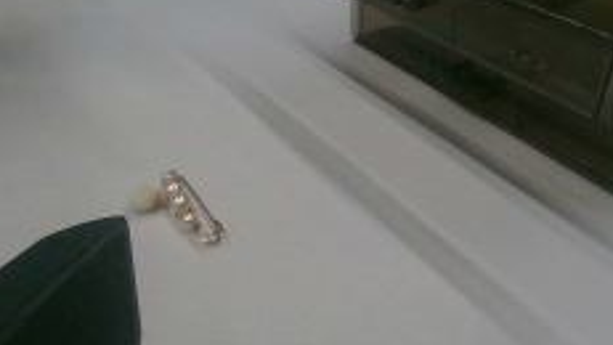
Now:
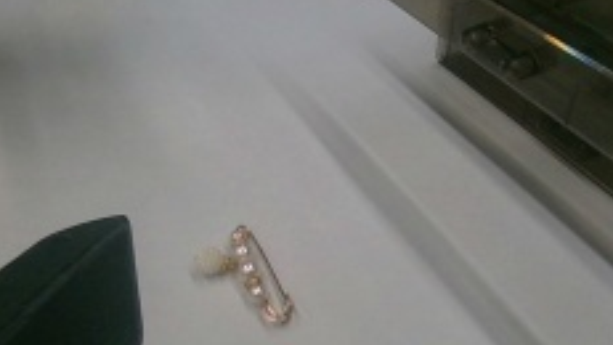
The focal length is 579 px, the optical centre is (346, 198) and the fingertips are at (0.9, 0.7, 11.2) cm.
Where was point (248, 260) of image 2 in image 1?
[179, 194]
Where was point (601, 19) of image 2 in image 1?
out of view
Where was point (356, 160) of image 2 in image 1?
[279, 117]
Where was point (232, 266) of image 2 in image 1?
[163, 202]
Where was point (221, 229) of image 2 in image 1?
[152, 174]
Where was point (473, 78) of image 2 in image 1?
[385, 50]
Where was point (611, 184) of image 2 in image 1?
[508, 122]
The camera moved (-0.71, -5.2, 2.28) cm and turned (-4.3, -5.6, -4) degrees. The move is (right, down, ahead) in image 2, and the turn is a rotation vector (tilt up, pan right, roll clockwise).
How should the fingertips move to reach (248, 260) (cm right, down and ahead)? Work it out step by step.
Match in image 1: (179, 194)
Lens distortion: small
Corrected for the turn = (179, 194) rotated by (4.3, 5.6, 4) degrees = (240, 142)
Parallax in y = 142 − 260 = -118 px
Pixels from centre = 142 − 198 = -56 px
Depth = (focal length × move down − pixels from centre × move ahead) / parallax = (579 × (-5.2) − (-56) × 2.28) / (-118) = (-3010.8 − (-127.68)) / (-118) = -2883.12 / (-118) = 24.4 cm
Right of the camera = (x − centre x) × depth / focal length = (248 − 346) × 24.4 / 579 = -4.1 cm
Down from the camera = (y − centre y) × depth / focal length = (260 − 198) × 24.4 / 579 = 2.6 cm
Offset = (right, down, depth) − fingertips = (-4.1, 2.6, 24.4) − (0.9, 0.7, 11.2) = (-5.0, 1.9, 13.2) cm
Would the fingertips close on that exact spot? no
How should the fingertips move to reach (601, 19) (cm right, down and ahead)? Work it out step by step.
Match in image 1: out of view, so can't triangulate
Depth ≈ 26.7 cm
Right of the camera = (x − centre x) × depth / focal length = (601 − 346) × 26.7 / 579 = 11.8 cm
Down from the camera = (y − centre y) × depth / focal length = (19 − 198) × 26.7 / 579 = -8.3 cm
Offset = (right, down, depth) − fingertips = (11.8, -8.3, 26.7) − (0.9, 0.7, 11.2) = (10.9, -9.0, 15.5) cm
Would the fingertips close on that exact spot? no
